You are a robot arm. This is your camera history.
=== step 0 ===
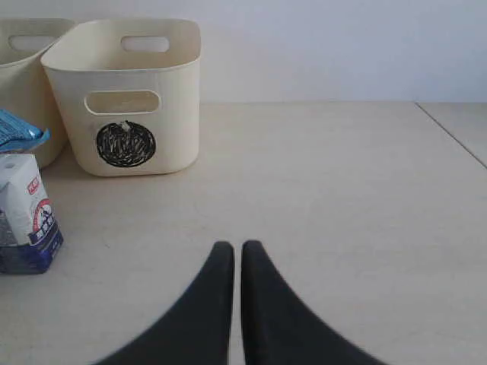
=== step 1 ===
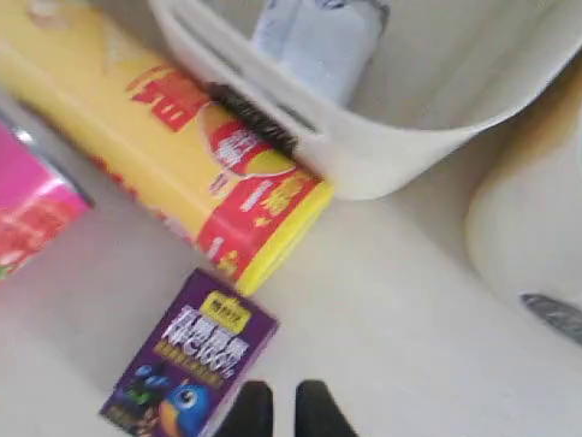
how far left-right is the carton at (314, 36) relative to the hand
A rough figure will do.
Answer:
10 mm right
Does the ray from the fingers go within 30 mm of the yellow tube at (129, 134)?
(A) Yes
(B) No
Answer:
B
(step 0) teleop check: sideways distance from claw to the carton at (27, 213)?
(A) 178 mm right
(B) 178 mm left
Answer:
B
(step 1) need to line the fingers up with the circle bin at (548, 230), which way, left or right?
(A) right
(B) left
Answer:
A
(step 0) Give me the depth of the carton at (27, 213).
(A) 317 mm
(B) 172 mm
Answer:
A
